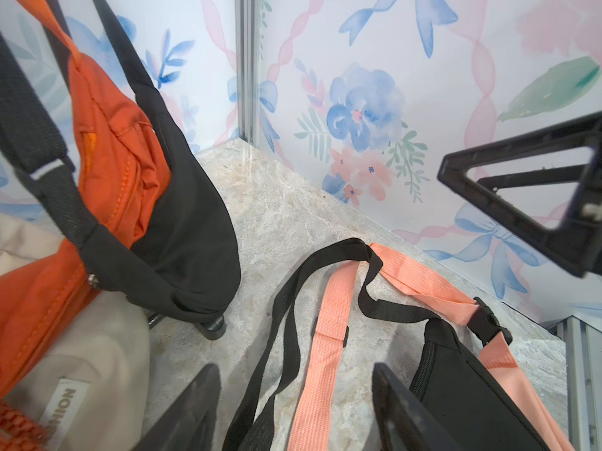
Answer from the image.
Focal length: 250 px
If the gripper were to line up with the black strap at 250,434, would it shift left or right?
left
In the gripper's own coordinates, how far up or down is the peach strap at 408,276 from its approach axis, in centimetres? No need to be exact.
14 cm down
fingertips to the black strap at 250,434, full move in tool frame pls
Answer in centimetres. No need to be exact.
4 cm left, 14 cm down, 5 cm forward
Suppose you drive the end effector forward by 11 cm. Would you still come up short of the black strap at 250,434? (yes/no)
no
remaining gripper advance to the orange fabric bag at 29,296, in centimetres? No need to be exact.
8 cm
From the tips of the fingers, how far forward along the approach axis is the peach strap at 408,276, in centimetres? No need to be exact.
25 cm
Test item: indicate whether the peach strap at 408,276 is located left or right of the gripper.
right
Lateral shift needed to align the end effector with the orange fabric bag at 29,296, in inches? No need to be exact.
8 in left
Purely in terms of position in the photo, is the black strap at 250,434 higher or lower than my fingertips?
lower
